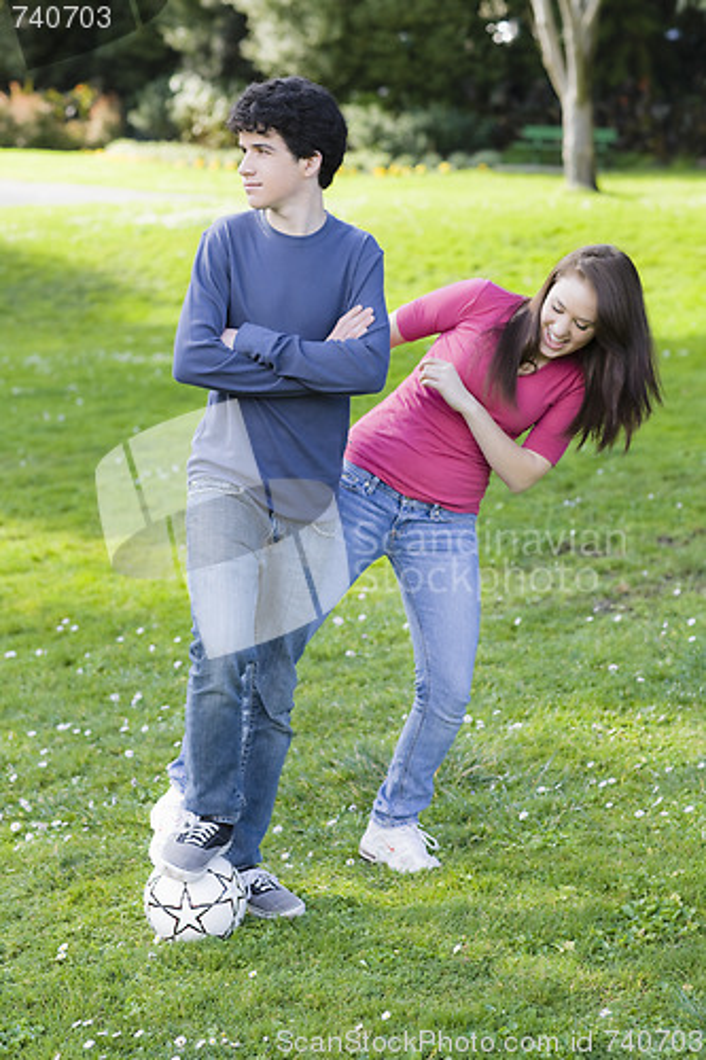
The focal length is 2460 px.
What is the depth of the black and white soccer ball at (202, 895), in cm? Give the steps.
Edges: (143, 899), (246, 899)
Physical size ≈ 34.1 cm
Apparent size = 246 - 143 = 103 px
Distance = focal length · physical size / apparent size = 2460 · 34.1 / 103 = 814.4 cm
